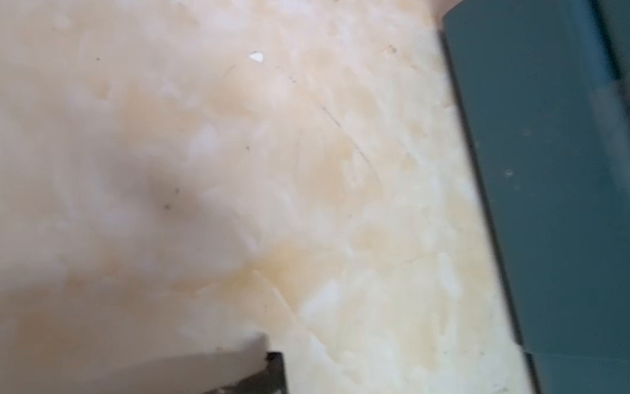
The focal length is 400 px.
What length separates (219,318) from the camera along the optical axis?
147 mm

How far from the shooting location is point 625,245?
0.21 m

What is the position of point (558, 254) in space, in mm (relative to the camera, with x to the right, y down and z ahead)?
(122, 28, 231)

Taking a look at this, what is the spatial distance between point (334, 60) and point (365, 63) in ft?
0.08

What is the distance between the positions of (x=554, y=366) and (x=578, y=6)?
17.3 centimetres

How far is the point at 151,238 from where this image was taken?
13.7cm

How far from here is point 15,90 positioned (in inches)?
4.71

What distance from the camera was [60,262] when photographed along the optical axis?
0.12 m

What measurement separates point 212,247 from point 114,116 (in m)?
0.06

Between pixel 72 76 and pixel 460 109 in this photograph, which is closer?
pixel 72 76

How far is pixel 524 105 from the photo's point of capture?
0.787 feet

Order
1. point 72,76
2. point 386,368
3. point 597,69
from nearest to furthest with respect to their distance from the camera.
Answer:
point 72,76, point 386,368, point 597,69

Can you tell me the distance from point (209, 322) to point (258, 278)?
27 mm

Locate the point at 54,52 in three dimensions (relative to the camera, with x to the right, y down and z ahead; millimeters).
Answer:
(-94, -49, 130)

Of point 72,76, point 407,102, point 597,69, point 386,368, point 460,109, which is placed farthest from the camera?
point 460,109

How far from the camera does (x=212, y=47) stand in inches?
6.79

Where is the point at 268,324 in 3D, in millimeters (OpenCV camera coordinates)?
(-20, 48, 159)

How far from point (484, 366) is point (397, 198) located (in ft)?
0.32

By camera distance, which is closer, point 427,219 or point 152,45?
point 152,45

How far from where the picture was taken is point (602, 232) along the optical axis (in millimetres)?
215

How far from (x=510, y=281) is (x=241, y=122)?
0.18 meters

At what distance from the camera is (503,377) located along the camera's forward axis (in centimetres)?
24.1

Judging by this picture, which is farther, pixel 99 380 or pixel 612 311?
pixel 612 311
